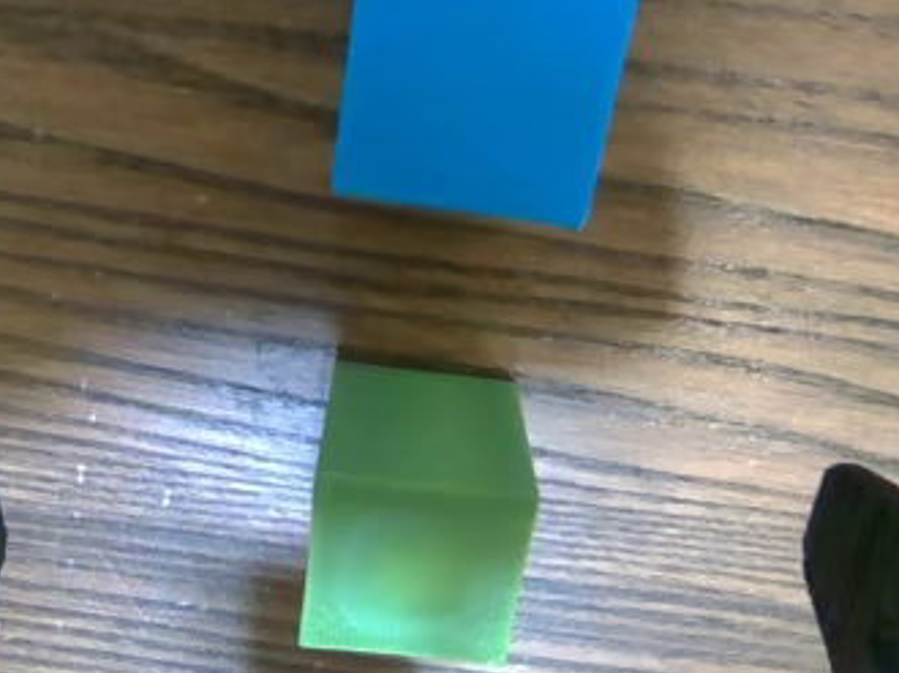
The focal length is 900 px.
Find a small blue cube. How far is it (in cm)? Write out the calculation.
Pixel: (494, 17)
Endpoints: (350, 54), (614, 97)
Apparent span = √((614 - 350)² + (97 - 54)²) = 267 px
Real span ≈ 2.6 cm
Distance from the camera = focal length · real span / apparent span = 900 · 2.6 / 267 = 8.8 cm
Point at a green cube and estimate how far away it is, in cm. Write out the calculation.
Pixel: (429, 491)
Endpoints: (410, 654), (438, 375)
Apparent span = √((438 - 410)² + (654 - 375)²) = 280 px
Real span ≈ 3.5 cm
Distance from the camera = focal length · real span / apparent span = 900 · 3.5 / 280 = 11.2 cm
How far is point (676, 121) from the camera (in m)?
0.114
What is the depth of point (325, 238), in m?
0.119
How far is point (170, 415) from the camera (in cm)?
12.8
